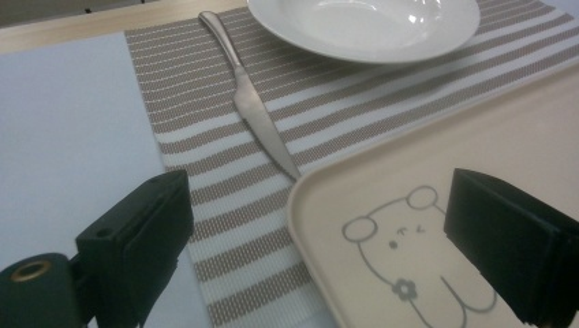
Range to the point at x=254, y=41 (mm)?

about 283 millimetres

Does the camera see the point at x=496, y=222 from a shorter distance than the point at x=280, y=133?

yes

What is the distance between the point at x=496, y=222 and the point at x=256, y=84, measured point to point (mm)?

about 207 millimetres

Camera distance of the point at x=241, y=185 (mm)?

about 188 millimetres

Depth reading at the point at x=256, y=84 (mm)?

about 247 millimetres

How far away does the point at x=459, y=226 sit from the point where this was shot (mm)?

about 87 millimetres

I want to know how far the point at x=557, y=93 is from the camera. In mm, please.

about 246 millimetres

How long would a straight line from the point at x=459, y=226 to the point at x=280, y=133 be (mm)?

about 146 millimetres

